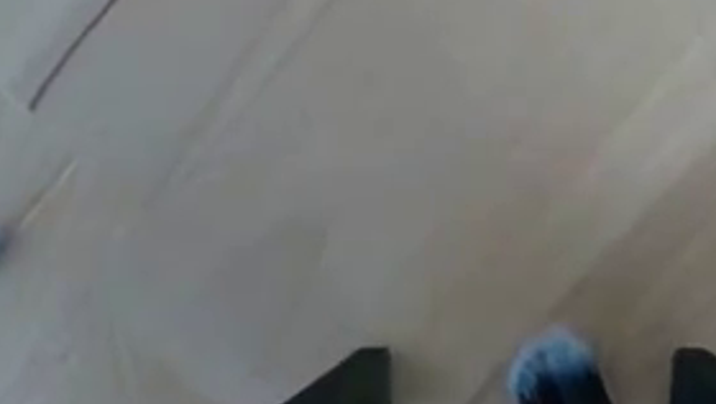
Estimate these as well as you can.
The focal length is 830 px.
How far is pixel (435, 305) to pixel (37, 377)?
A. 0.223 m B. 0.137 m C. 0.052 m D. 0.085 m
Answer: C
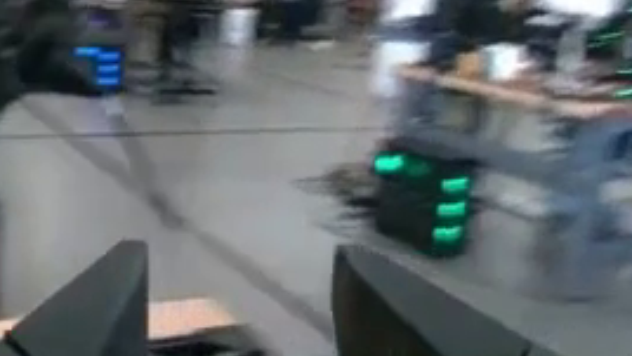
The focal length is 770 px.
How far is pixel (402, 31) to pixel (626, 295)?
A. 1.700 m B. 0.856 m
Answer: A
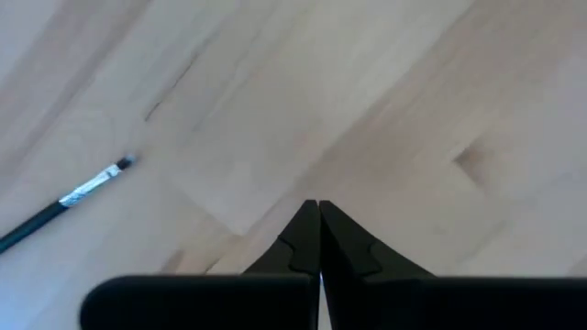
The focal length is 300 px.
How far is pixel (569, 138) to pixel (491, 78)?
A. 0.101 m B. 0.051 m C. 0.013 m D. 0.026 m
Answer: B
